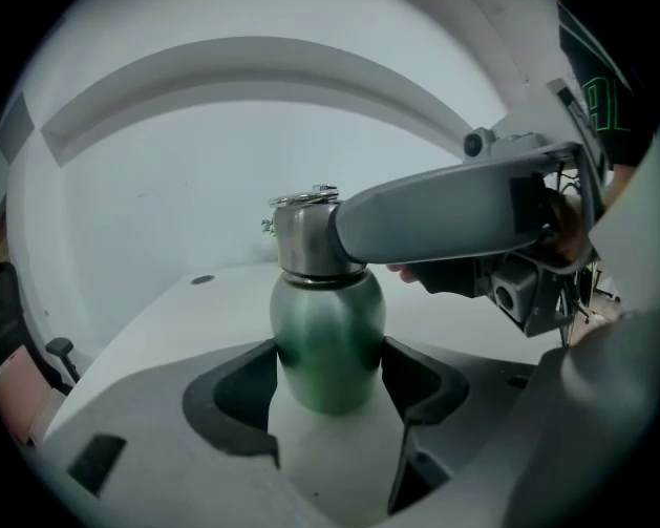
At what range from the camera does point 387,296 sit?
281mm

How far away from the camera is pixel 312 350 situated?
6.6cm

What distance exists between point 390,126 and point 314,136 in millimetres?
382

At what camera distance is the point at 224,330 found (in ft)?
0.644

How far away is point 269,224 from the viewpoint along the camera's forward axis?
0.422 metres

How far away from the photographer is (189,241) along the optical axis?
406 mm

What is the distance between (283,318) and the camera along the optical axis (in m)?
0.069

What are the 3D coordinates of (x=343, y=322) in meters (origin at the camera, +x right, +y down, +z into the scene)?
(0.006, 0.025, 0.063)

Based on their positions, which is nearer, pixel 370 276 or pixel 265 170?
pixel 370 276

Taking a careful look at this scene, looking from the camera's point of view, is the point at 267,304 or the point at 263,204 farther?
the point at 263,204

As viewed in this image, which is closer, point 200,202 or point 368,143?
point 200,202

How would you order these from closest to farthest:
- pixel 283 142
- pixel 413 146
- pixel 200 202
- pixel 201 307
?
1. pixel 201 307
2. pixel 200 202
3. pixel 283 142
4. pixel 413 146

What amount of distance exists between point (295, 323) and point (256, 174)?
531 mm

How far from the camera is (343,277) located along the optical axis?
0.066m

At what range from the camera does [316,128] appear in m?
0.458

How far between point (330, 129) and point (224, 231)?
515 millimetres

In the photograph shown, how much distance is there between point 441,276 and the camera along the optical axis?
107mm

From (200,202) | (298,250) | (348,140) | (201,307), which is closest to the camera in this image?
(298,250)

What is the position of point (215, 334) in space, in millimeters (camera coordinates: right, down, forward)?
(-163, 101, 186)

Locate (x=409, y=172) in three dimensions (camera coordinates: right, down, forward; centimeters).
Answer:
(37.9, -43.4, 64.4)

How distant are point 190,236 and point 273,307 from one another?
1.776 feet

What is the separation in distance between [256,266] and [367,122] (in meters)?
0.710

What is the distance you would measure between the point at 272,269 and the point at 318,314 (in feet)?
1.356
